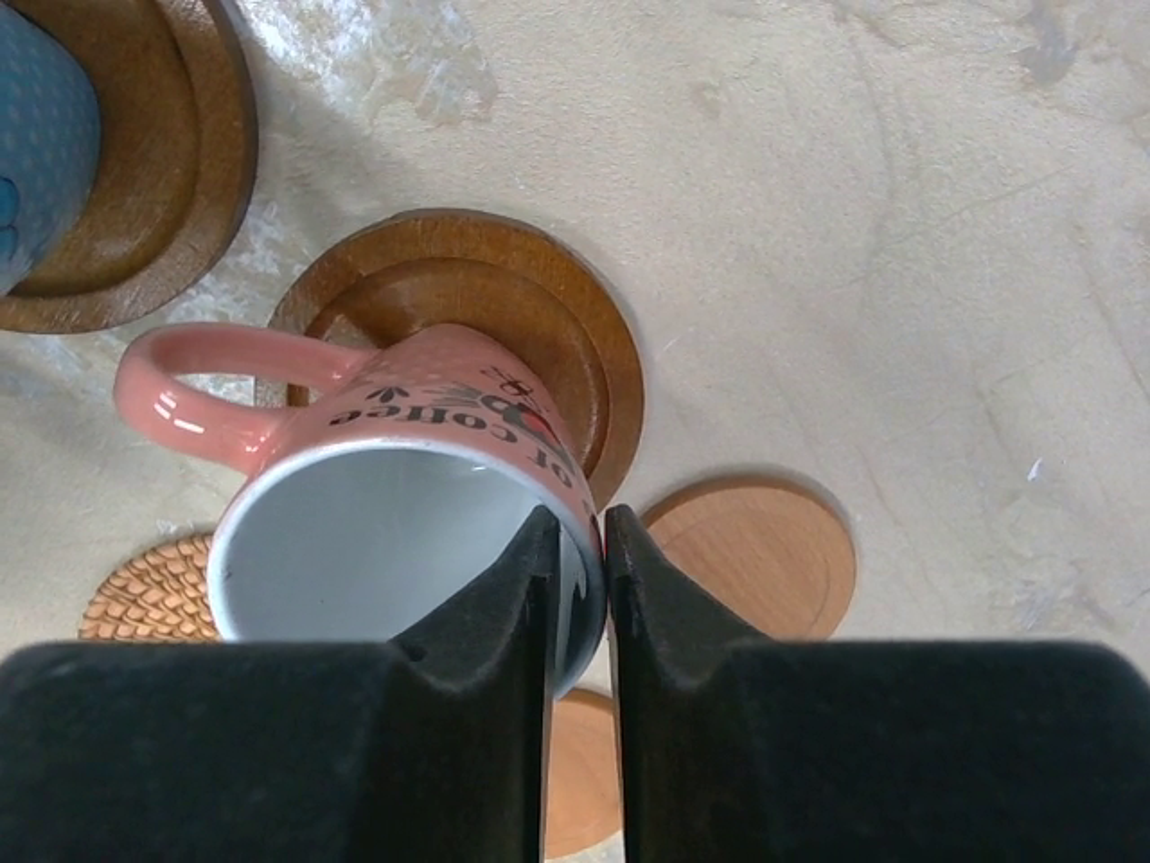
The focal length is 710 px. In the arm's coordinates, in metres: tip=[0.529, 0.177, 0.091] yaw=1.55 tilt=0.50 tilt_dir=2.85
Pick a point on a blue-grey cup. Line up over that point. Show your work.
Blue-grey cup: pixel (49, 112)
Going straight down, the gripper lands at: (581, 515)
Gap right in the image ≈ -0.097 m
Gap up in the image ≈ 0.079 m
Image right, in the arm's axes = (cos(yaw), sin(yaw)) = (cos(1.55), sin(1.55)) = (0.021, 1.000)
Image up, in the arm's axes = (-sin(yaw), cos(yaw)) = (-1.000, 0.021)
Move = gap right × image right + gap up × image up = -0.097 × (0.021, 1.000) + 0.079 × (-1.000, 0.021) = (-0.081, -0.095) m
New position = tip + move = (0.529, 0.177) + (-0.081, -0.095) = (0.448, 0.082) m
Distance to move = √((-0.081)² + (-0.095)²) = 0.125 m
Lined up to begin with (within 0.02 m)? 0.125 ≥ 0.02, so no
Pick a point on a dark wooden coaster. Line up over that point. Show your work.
Dark wooden coaster: pixel (489, 274)
Going straight down, the gripper lands at: (581, 515)
Gap right in the image ≈ -0.016 m
Gap up in the image ≈ 0.040 m
Image right, in the arm's axes = (cos(yaw), sin(yaw)) = (cos(1.55), sin(1.55)) = (0.021, 1.000)
Image up, in the arm's axes = (-sin(yaw), cos(yaw)) = (-1.000, 0.021)
Move = gap right × image right + gap up × image up = -0.016 × (0.021, 1.000) + 0.040 × (-1.000, 0.021) = (-0.040, -0.015) m
New position = tip + move = (0.529, 0.177) + (-0.040, -0.015) = (0.489, 0.162) m
Distance to move = √((-0.040)² + (-0.015)²) = 0.043 m
Lined up to begin with (within 0.02 m)? 0.043 ≥ 0.02, so no
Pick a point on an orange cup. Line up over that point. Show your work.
Orange cup: pixel (389, 489)
Going straight down, the gripper lands at: (581, 515)
Gap right in the image ≈ -0.044 m
Gap up in the image ≈ -0.007 m, ignoring height (the point only appears above the landing spot because of the viewpoint)
Image right, in the arm's axes = (cos(yaw), sin(yaw)) = (cos(1.55), sin(1.55)) = (0.021, 1.000)
Image up, in the arm's axes = (-sin(yaw), cos(yaw)) = (-1.000, 0.021)
Move = gap right × image right + gap up × image up = -0.044 × (0.021, 1.000) + (-0.007) × (-1.000, 0.021) = (0.006, -0.044) m
New position = tip + move = (0.529, 0.177) + (0.006, -0.044) = (0.535, 0.133) m
Distance to move = √(0.006² + (-0.044)²) = 0.044 m
Lined up to begin with (within 0.02 m)? 0.044 ≥ 0.02, so no
